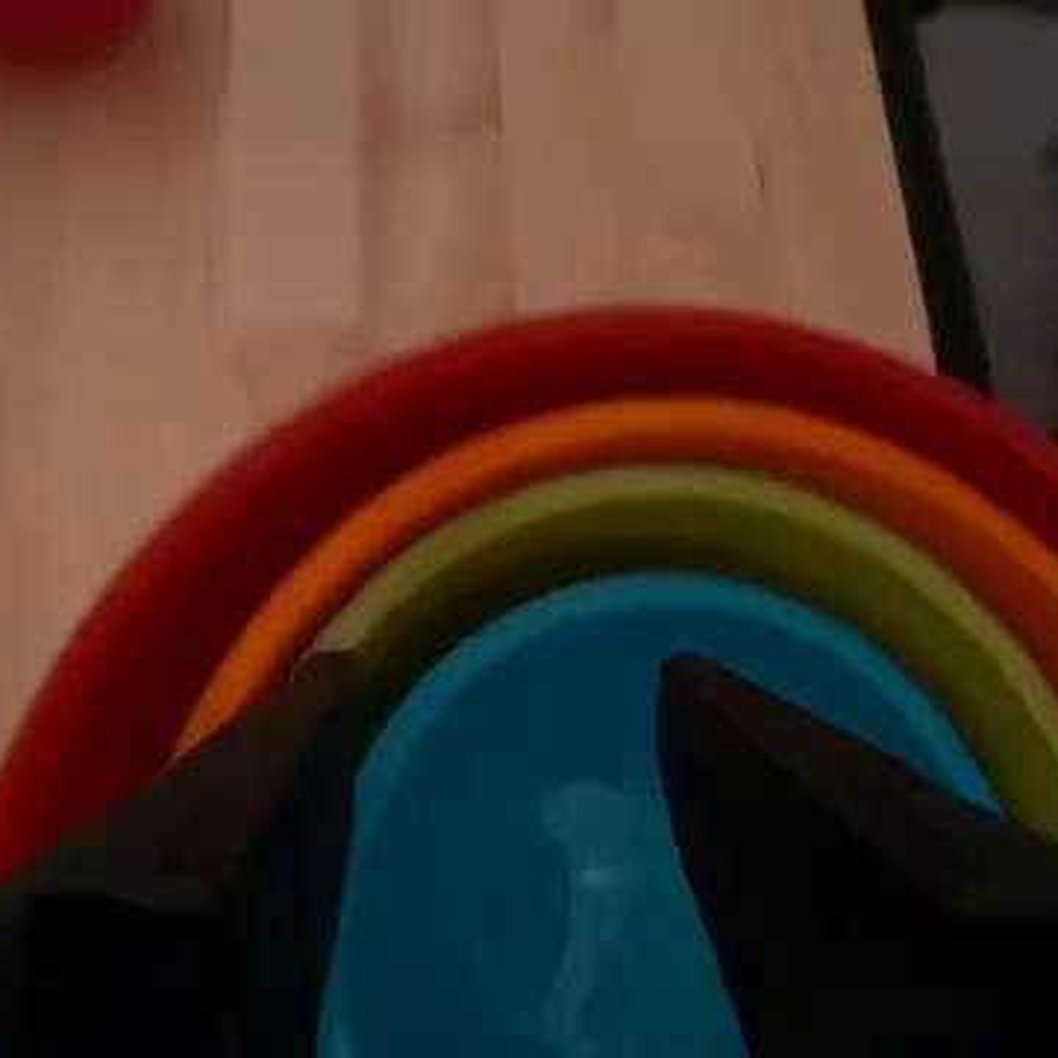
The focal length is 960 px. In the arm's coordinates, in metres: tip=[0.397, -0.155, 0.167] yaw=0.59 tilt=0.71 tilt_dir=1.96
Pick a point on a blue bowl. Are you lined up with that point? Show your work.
Blue bowl: pixel (583, 794)
Going straight down, the gripper lands at: (418, 780)
Gap right in the image ≈ 0.042 m
Gap up in the image ≈ 0.000 m
Image right, in the arm's axes = (cos(yaw), sin(yaw)) = (cos(0.59), sin(0.59)) = (0.831, 0.556)
Image up, in the arm's axes = (-sin(yaw), cos(yaw)) = (-0.556, 0.831)
Move = gap right * image right + gap up * image up = 0.042 * (0.831, 0.556) + 0.000 * (-0.556, 0.831) = (0.035, 0.023) m
New position = tip + move = (0.397, -0.155) + (0.035, 0.023) = (0.432, -0.132) m
Length of the move = sqrt(0.035^2 + 0.023^2) = 0.042 m
Lined up (within 0.02 m)? 0.042 >= 0.02, so no
